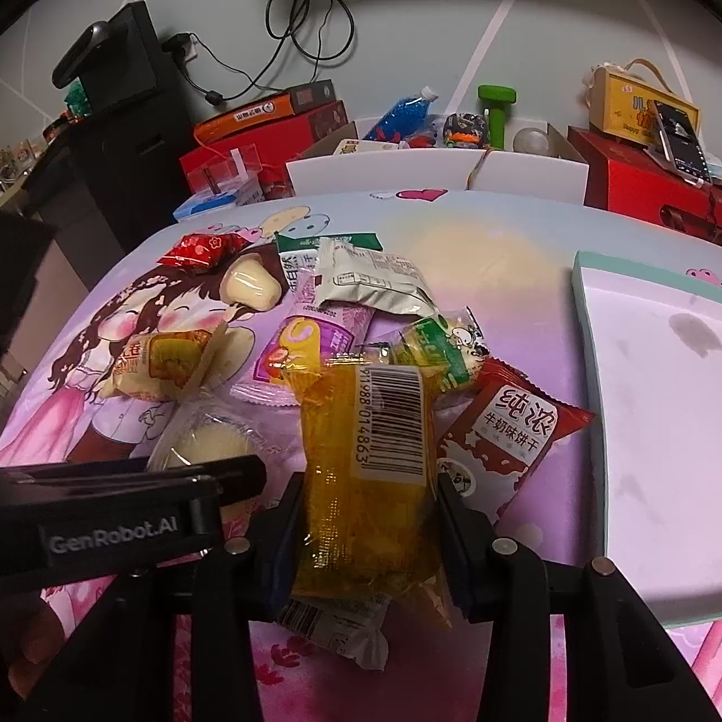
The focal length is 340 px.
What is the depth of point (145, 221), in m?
0.523
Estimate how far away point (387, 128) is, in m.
0.504
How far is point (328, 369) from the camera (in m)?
0.125
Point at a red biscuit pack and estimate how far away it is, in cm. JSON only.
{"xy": [506, 430], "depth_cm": 13.8}
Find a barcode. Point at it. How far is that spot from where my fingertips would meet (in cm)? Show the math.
Where the fingertips would meet: pixel (369, 486), depth ≈ 12.9 cm
Barcode: pixel (389, 432), depth ≈ 11.2 cm
Forward = object depth - fingertip depth = 11.2 - 12.9 = -1.7 cm
Right of the fingertips ≈ 0.6 cm
Down from the fingertips ≈ -2.3 cm
Distance = sqrt(forward^2 + right^2 + down^2) = sqrt((-1.7)^2 + 0.6^2 + (-2.3)^2) = 2.9 cm
